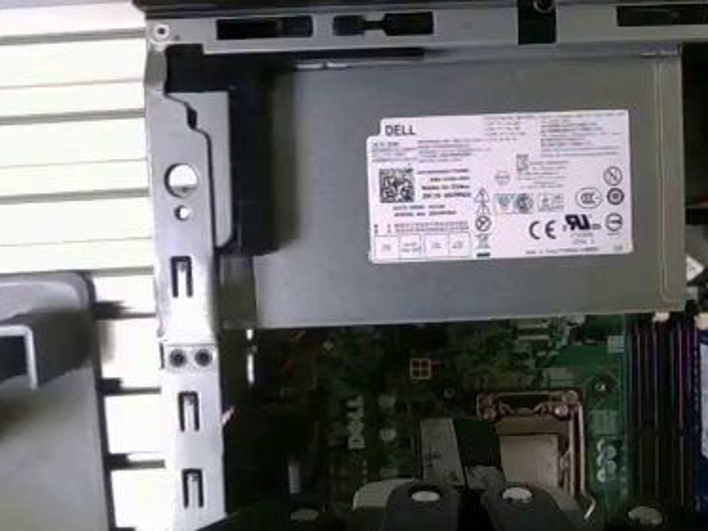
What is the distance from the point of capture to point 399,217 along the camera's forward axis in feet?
0.73

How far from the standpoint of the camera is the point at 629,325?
0.36m

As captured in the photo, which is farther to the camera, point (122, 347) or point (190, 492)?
point (122, 347)

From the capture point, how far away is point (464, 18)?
0.21 m

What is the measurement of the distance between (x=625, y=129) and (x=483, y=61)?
1.84 inches

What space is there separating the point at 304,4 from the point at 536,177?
8.3 cm

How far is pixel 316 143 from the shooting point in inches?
8.71

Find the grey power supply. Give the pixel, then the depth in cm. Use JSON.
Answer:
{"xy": [452, 190], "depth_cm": 22.1}

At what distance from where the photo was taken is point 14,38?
1.245 ft

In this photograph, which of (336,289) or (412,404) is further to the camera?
(412,404)

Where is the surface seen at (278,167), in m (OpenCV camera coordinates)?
(-0.022, -0.029, 0.222)

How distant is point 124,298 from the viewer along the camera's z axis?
388 mm

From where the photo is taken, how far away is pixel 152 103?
0.21m

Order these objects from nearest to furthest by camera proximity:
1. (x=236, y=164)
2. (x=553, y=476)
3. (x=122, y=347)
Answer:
(x=236, y=164) < (x=553, y=476) < (x=122, y=347)

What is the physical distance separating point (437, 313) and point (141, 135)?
0.22 m

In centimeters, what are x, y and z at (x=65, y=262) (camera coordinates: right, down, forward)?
(-14.6, -0.2, 38.8)

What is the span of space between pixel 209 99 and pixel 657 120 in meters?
0.13

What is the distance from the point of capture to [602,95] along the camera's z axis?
0.710 feet
